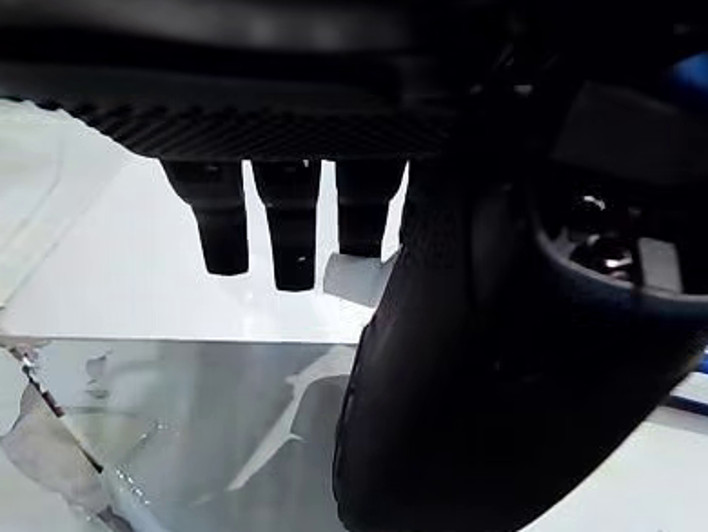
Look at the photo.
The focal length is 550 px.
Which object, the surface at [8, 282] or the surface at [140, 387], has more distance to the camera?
The surface at [8, 282] is farther.

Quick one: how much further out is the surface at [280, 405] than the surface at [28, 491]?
Roughly 1.3 inches.

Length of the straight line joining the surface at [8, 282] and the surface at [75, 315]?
It comes to 1.3 inches.

